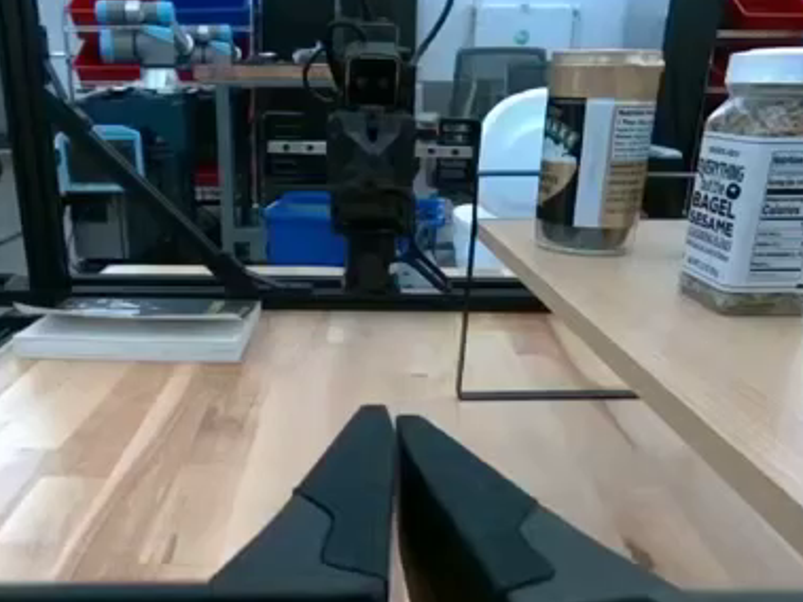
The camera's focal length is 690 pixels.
[request] Give the up/down error between the gripper's forward axis and the white-lidded jar near x=776, y=149, measured in the wrist camera view. Report lengths in centimeters.
[reply] up: 3 cm
[request] how far left or right do the fingers have to go to be in line with the tan-lidded jar near x=602, y=81
Report lengths in centimeters.
[reply] right: 13 cm
[request] left/right distance from the fingertips to the white-lidded jar near x=776, y=149
Report lengths in centimeters.
[reply] right: 16 cm
